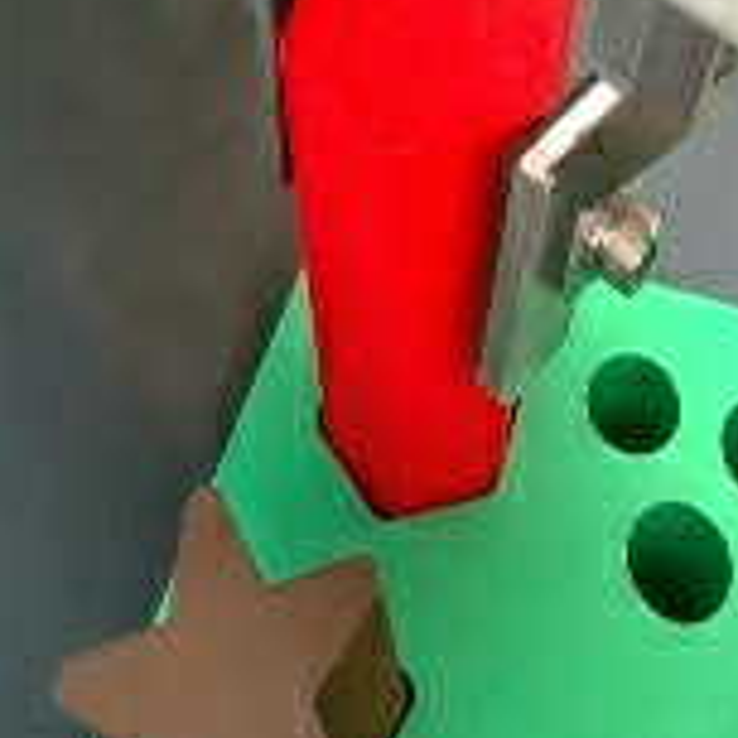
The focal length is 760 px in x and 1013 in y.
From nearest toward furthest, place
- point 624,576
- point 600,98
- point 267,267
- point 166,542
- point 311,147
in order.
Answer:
1. point 600,98
2. point 311,147
3. point 624,576
4. point 166,542
5. point 267,267

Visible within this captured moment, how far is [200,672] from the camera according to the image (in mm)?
119

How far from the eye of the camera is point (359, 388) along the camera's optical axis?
159 mm

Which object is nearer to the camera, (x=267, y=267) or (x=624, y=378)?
(x=624, y=378)

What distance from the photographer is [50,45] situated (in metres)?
0.21

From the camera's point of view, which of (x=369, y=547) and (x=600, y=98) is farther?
(x=369, y=547)

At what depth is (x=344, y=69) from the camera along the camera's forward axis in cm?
12.3

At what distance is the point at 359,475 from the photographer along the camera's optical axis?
0.587ft

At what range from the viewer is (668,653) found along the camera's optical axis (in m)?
0.16

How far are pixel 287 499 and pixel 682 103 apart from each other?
11.8 centimetres

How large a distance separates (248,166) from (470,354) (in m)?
0.12

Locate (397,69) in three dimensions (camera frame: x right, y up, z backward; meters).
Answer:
(0.005, 0.036, -0.123)

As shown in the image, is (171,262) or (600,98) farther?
(171,262)

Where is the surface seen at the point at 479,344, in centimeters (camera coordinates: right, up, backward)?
(2.1, 0.3, -14.7)

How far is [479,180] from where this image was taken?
0.12m

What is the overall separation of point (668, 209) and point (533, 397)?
11.7cm

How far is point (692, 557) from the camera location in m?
0.18

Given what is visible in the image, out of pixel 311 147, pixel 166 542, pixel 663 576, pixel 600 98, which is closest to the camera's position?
pixel 600 98

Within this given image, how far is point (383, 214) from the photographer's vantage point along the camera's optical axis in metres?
0.12

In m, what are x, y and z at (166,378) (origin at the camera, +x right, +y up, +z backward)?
(-0.059, -0.002, -0.218)

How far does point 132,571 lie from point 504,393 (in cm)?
11.8

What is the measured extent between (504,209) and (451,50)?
2.3 cm
